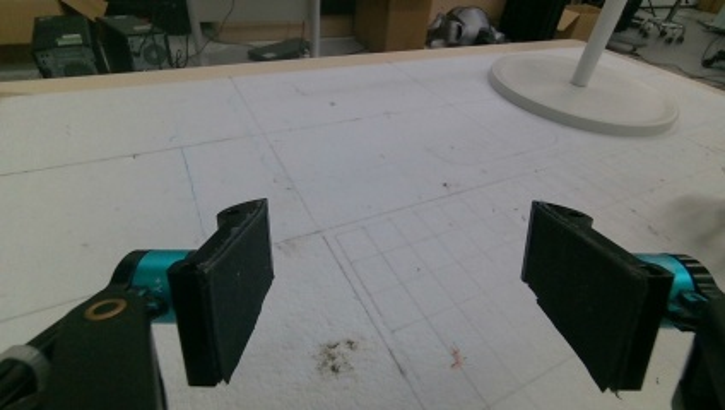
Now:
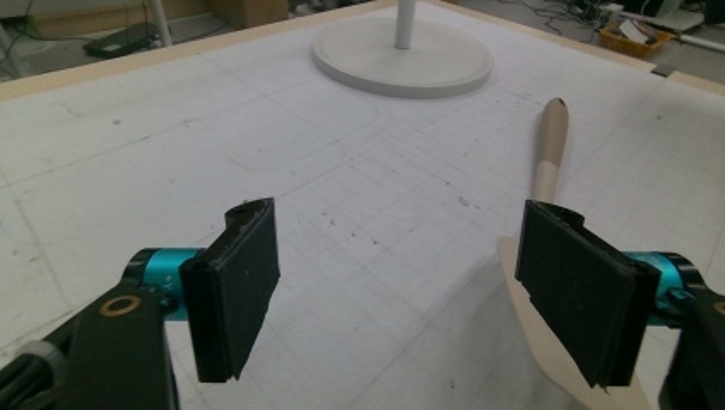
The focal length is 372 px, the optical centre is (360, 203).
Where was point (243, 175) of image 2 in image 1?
[440, 163]
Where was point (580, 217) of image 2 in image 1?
on the gripper
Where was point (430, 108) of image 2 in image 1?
[609, 143]
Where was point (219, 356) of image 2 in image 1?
on the gripper
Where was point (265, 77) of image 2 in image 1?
[449, 90]
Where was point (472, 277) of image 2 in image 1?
hidden
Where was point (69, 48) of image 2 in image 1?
[236, 51]
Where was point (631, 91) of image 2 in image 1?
out of view
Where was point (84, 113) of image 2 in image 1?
[308, 93]
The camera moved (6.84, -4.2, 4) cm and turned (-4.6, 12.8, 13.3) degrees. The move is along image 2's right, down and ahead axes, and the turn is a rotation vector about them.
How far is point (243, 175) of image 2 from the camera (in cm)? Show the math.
Same point in image 1: (440, 163)
Lens distortion: small
Without the rotation = (440, 163) rotated by (4.6, -12.8, -13.3) degrees = (342, 126)
Disparity in x = 342 - 243 = 99 px
Pixels from centre = 342 - 360 = -18 px
Depth = (focal length · move right - pixels from centre · move ahead) / disparity = (372 · 6.84 - (-18) · 4) / 99 = (2544.48 - (-72)) / 99 = 2616.48 / 99 = 26.4 cm
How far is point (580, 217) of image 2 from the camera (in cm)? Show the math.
Same point in image 1: it moves with the camera, so can't triangulate
Depth ≈ 9.4 cm
